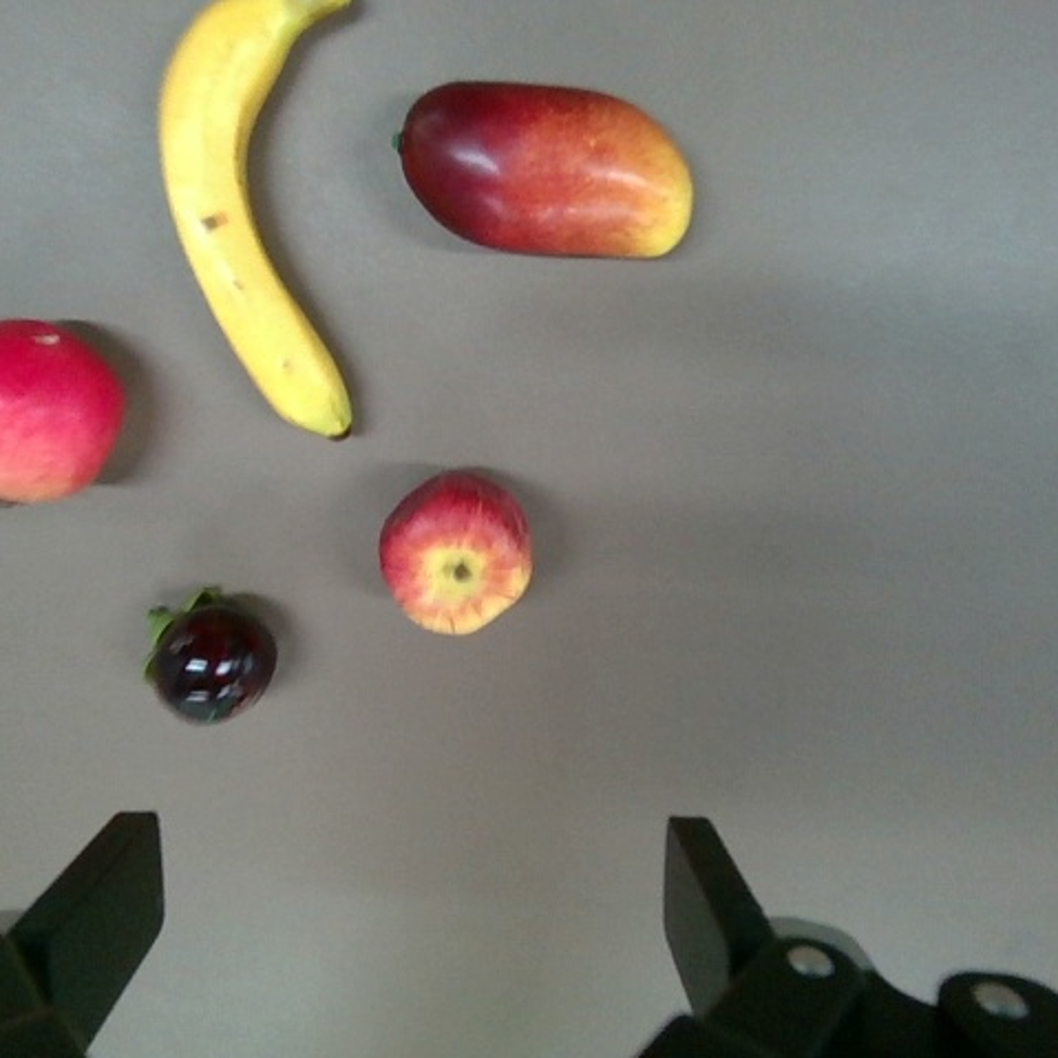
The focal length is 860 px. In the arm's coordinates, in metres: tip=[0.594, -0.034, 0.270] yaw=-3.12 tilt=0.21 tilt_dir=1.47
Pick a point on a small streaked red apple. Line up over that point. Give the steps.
Small streaked red apple: pixel (456, 548)
Going straight down, the gripper lands at: (454, 534)
Error right in the picture ≈ 0.001 m
Error up in the picture ≈ -0.006 m
Picture right, in the arm's axes = (cos(yaw), sin(yaw)) = (cos(-3.12), sin(-3.12)) = (-1.000, -0.022)
Picture up, in the arm's axes = (-sin(yaw), cos(yaw)) = (0.022, -1.000)
Move = error right * picture right + error up * picture up = 0.001 * (-1.000, -0.022) + (-0.006) * (0.022, -1.000) = (-0.001, 0.006) m
Goal = tip + move = (0.594, -0.034) + (-0.001, 0.006) = (0.593, -0.028) m
Distance to move = sqrt((-0.001)^2 + 0.006^2) = 0.006 m
Lined up already (within 0.02 m)? 0.006 < 0.02, so yes
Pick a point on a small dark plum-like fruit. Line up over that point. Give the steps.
Small dark plum-like fruit: pixel (210, 665)
Going straight down, the gripper lands at: (454, 534)
Error right in the picture ≈ -0.120 m
Error up in the picture ≈ -0.069 m
Picture right, in the arm's axes = (cos(yaw), sin(yaw)) = (cos(-3.12), sin(-3.12)) = (-1.000, -0.022)
Picture up, in the arm's axes = (-sin(yaw), cos(yaw)) = (0.022, -1.000)
Move = error right * picture right + error up * picture up = -0.120 * (-1.000, -0.022) + (-0.069) * (0.022, -1.000) = (0.118, 0.072) m
Goal = tip + move = (0.594, -0.034) + (0.118, 0.072) = (0.712, 0.038) m
Distance to move = sqrt(0.118^2 + 0.072^2) = 0.138 m
Lined up already (within 0.02 m)? 0.138 >= 0.02, so no
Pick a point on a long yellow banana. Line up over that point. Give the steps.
Long yellow banana: pixel (230, 54)
Going straight down, the gripper lands at: (454, 534)
Error right in the picture ≈ -0.086 m
Error up in the picture ≈ 0.196 m
Picture right, in the arm's axes = (cos(yaw), sin(yaw)) = (cos(-3.12), sin(-3.12)) = (-1.000, -0.022)
Picture up, in the arm's axes = (-sin(yaw), cos(yaw)) = (0.022, -1.000)
Move = error right * picture right + error up * picture up = -0.086 * (-1.000, -0.022) + 0.196 * (0.022, -1.000) = (0.090, -0.194) m
Goal = tip + move = (0.594, -0.034) + (0.090, -0.194) = (0.684, -0.228) m
Distance to move = sqrt(0.090^2 + (-0.194)^2) = 0.214 m
Lined up already (within 0.02 m)? 0.214 >= 0.02, so no
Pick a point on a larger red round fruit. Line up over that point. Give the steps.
Larger red round fruit: pixel (29, 407)
Going straight down, the gripper lands at: (454, 534)
Error right in the picture ≈ -0.176 m
Error up in the picture ≈ 0.060 m
Picture right, in the arm's axes = (cos(yaw), sin(yaw)) = (cos(-3.12), sin(-3.12)) = (-1.000, -0.022)
Picture up, in the arm's axes = (-sin(yaw), cos(yaw)) = (0.022, -1.000)
Move = error right * picture right + error up * picture up = -0.176 * (-1.000, -0.022) + 0.060 * (0.022, -1.000) = (0.177, -0.056) m
Goal = tip + move = (0.594, -0.034) + (0.177, -0.056) = (0.771, -0.090) m
Distance to move = sqrt(0.177^2 + (-0.056)^2) = 0.186 m
Lined up already (within 0.02 m)? 0.186 >= 0.02, so no
